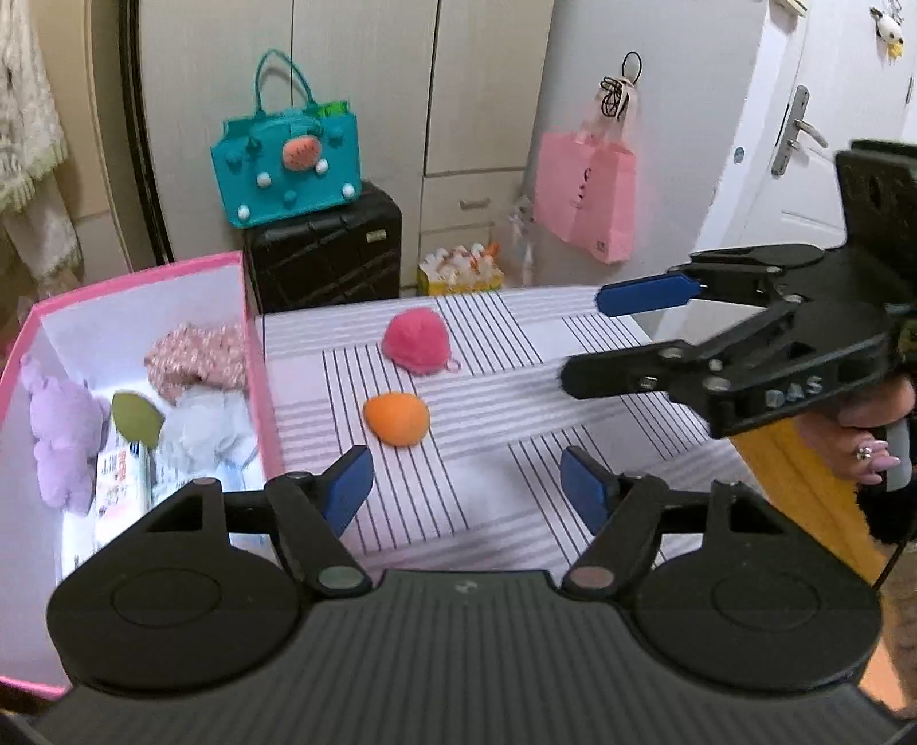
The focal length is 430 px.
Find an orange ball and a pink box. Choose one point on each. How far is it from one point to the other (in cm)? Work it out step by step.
Orange ball: pixel (396, 418), depth ≈ 29.8 cm
Pink box: pixel (137, 275), depth ≈ 25.4 cm
Gap in the image plane ≈ 22.7 cm
Depth gap = 29.8 − 25.4 = 4.4 cm
Total distance = √(gap in the image plane² + depth gap²) = √(22.7² + 4.4²) = 23.1 cm
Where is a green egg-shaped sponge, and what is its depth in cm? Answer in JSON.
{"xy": [137, 418], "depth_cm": 25.1}
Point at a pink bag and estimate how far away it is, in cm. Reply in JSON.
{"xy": [584, 195], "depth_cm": 94.1}
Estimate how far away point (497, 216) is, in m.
1.32
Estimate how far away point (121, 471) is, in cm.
21.6
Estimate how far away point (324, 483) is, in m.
0.11
